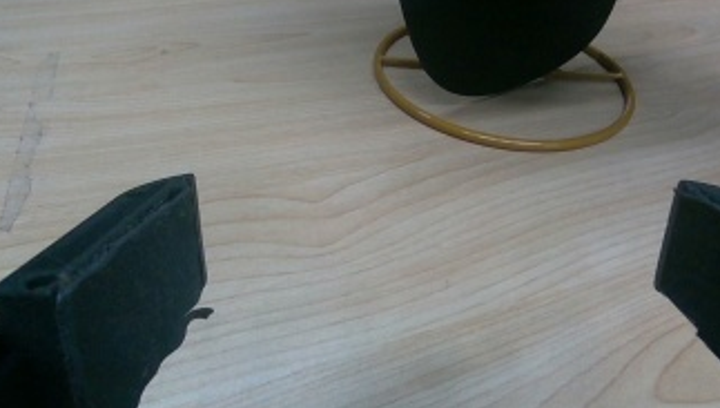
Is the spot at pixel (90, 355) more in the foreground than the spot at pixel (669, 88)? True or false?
true
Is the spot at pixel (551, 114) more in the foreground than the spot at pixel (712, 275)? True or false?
false
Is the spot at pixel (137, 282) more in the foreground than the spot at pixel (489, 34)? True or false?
true
